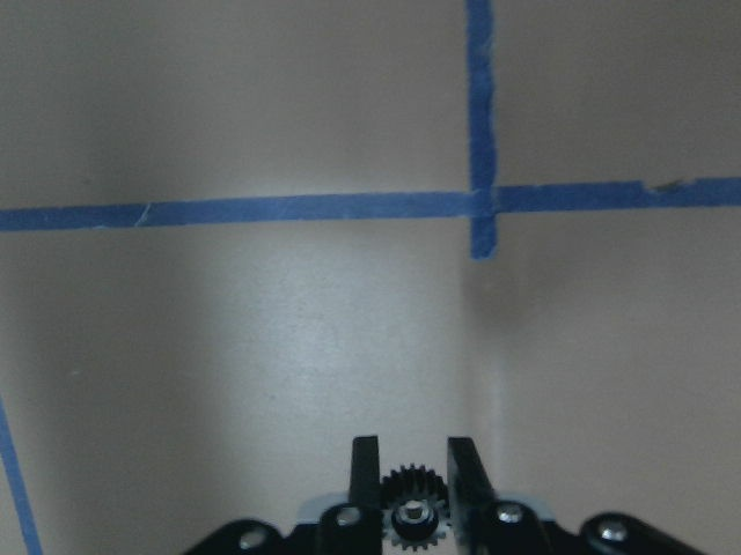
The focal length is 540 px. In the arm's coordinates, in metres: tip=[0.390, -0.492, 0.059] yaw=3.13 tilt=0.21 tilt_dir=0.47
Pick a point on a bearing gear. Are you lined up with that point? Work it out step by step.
Bearing gear: pixel (412, 494)
Spot straight below the gripper: (412, 471)
Gap right in the image ≈ 0.001 m
Gap up in the image ≈ -0.005 m
Image right, in the arm's axes = (cos(yaw), sin(yaw)) = (cos(3.13), sin(3.13)) = (-1.000, 0.012)
Image up, in the arm's axes = (-sin(yaw), cos(yaw)) = (-0.012, -1.000)
Move = gap right * image right + gap up * image up = 0.001 * (-1.000, 0.012) + (-0.005) * (-0.012, -1.000) = (-0.001, 0.005) m
Target = tip + move = (0.390, -0.492) + (-0.001, 0.005) = (0.389, -0.487) m
Distance to move = sqrt((-0.001)^2 + 0.005^2) = 0.005 m
Lined up (within 0.02 m)? 0.005 < 0.02, so yes
